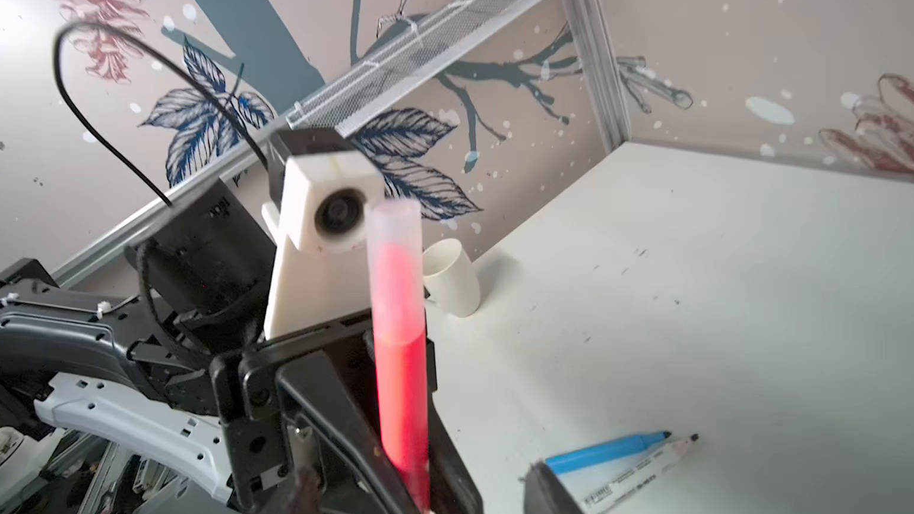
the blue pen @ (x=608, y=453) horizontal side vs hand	right
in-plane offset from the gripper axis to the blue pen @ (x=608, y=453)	18.1 cm to the right and 24.3 cm down
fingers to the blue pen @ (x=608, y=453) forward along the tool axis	20.5 cm
